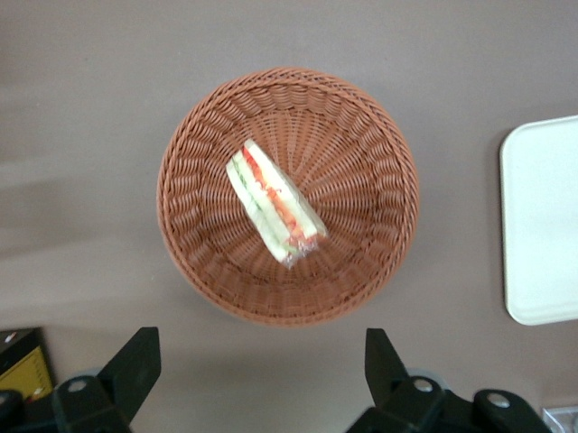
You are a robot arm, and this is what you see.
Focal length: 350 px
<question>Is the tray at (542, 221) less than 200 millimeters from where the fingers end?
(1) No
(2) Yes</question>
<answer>(1) No</answer>
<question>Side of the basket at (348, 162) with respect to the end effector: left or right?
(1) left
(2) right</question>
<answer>(2) right</answer>
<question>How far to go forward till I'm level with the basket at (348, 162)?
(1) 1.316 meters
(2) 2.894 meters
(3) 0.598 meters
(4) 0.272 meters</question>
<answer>(4) 0.272 meters</answer>
